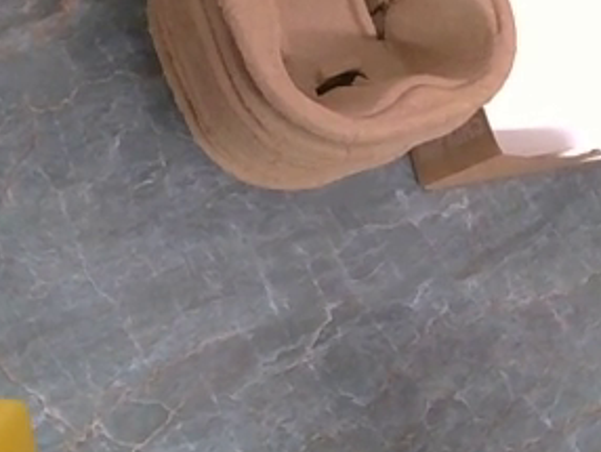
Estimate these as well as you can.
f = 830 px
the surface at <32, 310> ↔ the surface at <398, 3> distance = 17.2 cm.
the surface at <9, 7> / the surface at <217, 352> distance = 15.6 cm.
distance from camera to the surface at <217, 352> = 32.5 cm.
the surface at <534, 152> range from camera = 34.2 cm.
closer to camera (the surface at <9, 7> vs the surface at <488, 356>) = The surface at <9, 7>.
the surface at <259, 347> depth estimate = 33.3 cm.
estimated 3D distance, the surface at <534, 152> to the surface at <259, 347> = 13.8 cm.
